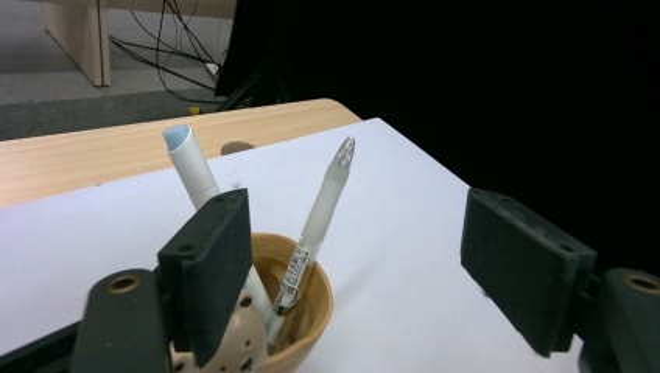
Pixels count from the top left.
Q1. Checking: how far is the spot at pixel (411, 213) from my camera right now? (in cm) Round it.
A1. 38cm

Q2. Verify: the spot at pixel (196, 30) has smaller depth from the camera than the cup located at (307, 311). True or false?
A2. False

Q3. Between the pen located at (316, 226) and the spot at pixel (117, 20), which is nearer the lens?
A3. The pen located at (316, 226)

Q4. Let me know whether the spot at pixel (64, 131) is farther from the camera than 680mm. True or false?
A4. True

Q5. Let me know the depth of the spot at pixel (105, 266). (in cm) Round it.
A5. 22cm

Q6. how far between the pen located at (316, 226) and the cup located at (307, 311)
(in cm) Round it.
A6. 5cm

